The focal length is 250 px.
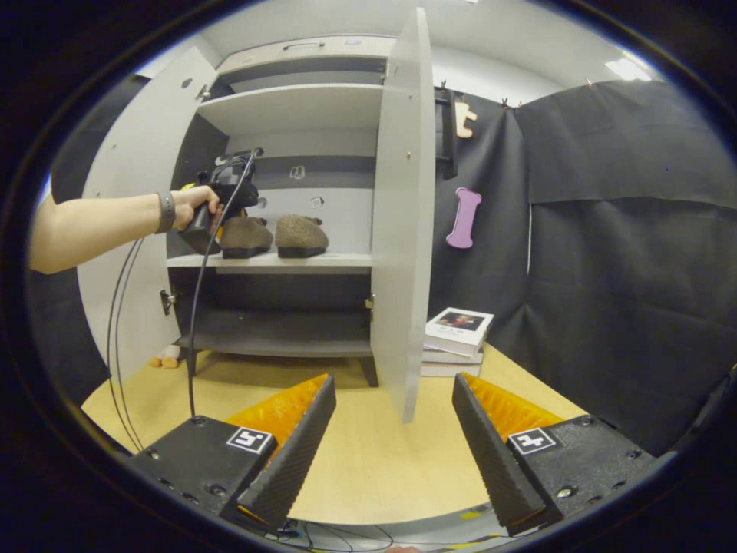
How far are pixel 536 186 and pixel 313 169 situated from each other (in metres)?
1.019

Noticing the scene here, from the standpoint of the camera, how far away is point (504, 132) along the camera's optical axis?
3.147 feet

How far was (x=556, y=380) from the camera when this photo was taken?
2.661 feet

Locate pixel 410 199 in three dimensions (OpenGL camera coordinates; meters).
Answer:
(0.040, 0.087, -0.231)

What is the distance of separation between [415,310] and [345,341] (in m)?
0.308

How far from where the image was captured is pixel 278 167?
0.659 m

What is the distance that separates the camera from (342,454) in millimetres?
297

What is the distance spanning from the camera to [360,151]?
0.671m

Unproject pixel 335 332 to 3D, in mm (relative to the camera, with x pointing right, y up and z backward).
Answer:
(-78, -143, -545)

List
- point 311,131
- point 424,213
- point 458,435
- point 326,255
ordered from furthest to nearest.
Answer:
point 311,131 → point 326,255 → point 458,435 → point 424,213

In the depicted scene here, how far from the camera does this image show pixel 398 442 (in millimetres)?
325

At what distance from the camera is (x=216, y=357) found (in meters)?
0.571

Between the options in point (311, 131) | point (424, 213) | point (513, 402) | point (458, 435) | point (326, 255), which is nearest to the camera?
point (513, 402)

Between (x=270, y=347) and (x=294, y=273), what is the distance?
30.7 centimetres

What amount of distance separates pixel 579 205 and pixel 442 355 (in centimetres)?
89.7

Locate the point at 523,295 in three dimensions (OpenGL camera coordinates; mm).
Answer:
(796, -107, -1079)

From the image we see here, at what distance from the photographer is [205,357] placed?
560 mm

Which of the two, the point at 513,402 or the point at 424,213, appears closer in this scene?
the point at 513,402

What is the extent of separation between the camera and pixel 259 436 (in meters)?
0.069

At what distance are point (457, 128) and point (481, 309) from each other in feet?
3.459

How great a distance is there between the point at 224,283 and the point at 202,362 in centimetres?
28.6

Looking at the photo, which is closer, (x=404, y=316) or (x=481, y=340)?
(x=404, y=316)

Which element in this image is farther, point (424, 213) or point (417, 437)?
point (417, 437)
